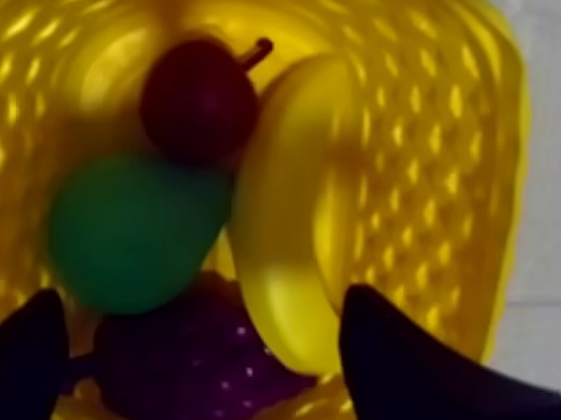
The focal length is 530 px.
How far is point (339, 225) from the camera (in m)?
0.232
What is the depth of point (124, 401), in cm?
21.0
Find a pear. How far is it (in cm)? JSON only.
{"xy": [127, 232], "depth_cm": 17.9}
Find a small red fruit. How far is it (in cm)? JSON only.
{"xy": [195, 101], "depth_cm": 18.2}
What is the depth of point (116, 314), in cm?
21.4
